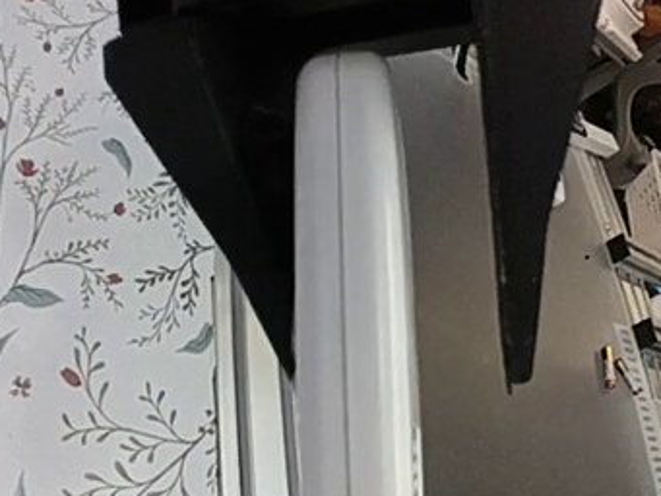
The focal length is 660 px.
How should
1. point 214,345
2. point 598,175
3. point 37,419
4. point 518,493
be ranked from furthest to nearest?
point 598,175, point 518,493, point 214,345, point 37,419

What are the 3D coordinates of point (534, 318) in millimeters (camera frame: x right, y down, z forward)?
(37, 13, 114)

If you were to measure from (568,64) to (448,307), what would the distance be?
40.5 cm

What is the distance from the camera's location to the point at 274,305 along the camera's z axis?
4.94 inches

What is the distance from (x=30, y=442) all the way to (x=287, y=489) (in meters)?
0.137

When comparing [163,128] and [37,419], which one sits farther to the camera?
[37,419]

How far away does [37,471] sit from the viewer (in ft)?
0.856

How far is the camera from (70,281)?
1.038 feet

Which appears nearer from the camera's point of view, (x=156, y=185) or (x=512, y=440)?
(x=156, y=185)

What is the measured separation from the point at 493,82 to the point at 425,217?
0.429 meters

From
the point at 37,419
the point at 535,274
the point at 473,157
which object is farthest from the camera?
the point at 473,157

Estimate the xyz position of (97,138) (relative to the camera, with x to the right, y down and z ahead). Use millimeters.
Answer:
(-136, -65, 368)

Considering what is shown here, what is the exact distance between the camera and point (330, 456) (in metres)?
0.089

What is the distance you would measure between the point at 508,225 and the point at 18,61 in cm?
35.0

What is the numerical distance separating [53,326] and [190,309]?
0.080m

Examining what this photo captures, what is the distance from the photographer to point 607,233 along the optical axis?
75.1cm

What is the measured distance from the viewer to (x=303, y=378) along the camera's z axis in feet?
0.313

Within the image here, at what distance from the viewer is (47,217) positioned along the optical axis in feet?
1.066

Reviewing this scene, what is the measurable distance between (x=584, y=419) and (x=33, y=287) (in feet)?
1.478

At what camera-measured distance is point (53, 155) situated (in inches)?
13.53

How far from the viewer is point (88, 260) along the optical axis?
329 mm

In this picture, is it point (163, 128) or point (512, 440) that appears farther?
point (512, 440)

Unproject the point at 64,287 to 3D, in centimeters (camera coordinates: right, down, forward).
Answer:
(-13.3, 1.9, 31.3)
